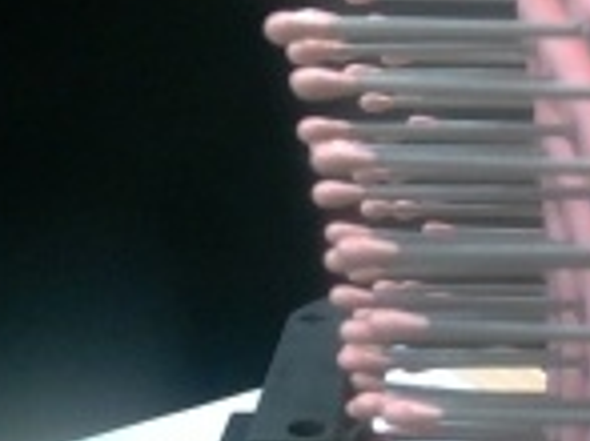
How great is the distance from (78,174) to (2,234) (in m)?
0.139

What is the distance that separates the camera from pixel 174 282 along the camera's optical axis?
4.817 feet

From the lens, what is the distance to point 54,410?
4.598 ft

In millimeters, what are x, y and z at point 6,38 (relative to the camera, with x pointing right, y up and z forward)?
(-385, 244, 1274)

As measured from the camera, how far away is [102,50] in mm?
1344

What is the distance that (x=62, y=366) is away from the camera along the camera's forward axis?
139.7 cm

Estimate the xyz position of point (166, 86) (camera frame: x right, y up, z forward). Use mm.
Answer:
(-190, 203, 1403)

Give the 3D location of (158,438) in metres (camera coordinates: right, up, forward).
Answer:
(-0.084, -0.137, 0.550)

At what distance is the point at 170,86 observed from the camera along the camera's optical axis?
1.408 meters

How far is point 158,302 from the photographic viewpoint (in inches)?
57.55

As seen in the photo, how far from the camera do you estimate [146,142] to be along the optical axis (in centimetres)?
140.6

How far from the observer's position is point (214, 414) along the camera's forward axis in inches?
22.58

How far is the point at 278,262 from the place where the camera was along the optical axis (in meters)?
1.563

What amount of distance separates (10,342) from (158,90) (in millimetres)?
442
